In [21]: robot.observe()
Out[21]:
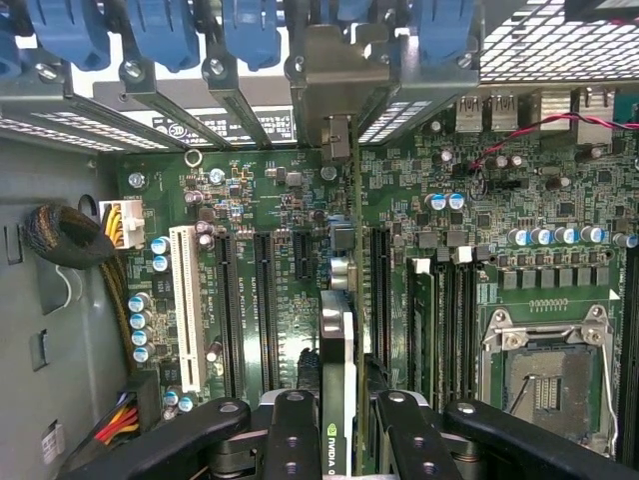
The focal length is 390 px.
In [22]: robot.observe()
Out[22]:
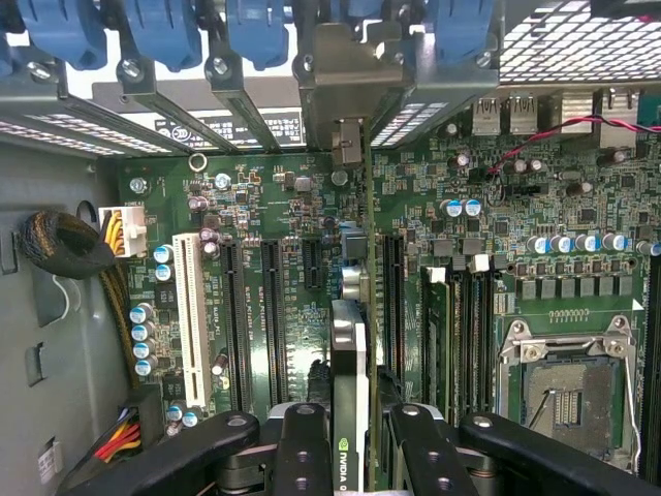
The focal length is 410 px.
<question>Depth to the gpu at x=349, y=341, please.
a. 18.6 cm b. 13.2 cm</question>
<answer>b</answer>
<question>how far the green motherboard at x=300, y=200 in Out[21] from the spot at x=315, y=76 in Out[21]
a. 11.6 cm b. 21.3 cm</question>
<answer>a</answer>
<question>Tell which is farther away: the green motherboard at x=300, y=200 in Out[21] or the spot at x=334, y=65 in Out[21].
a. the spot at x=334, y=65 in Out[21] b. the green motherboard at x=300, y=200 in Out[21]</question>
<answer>b</answer>
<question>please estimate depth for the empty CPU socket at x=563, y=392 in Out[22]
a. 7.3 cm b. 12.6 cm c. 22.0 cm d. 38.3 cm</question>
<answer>c</answer>
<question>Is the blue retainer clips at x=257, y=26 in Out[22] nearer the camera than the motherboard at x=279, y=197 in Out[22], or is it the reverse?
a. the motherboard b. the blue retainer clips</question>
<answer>b</answer>
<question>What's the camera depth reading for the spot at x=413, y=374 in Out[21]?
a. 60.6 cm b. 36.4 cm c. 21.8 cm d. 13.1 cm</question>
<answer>c</answer>
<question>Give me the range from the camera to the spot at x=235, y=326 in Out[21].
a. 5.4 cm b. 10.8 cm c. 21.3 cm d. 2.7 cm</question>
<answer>c</answer>
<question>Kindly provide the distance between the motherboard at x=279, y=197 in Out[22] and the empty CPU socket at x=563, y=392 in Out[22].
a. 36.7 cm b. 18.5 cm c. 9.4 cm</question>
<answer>b</answer>
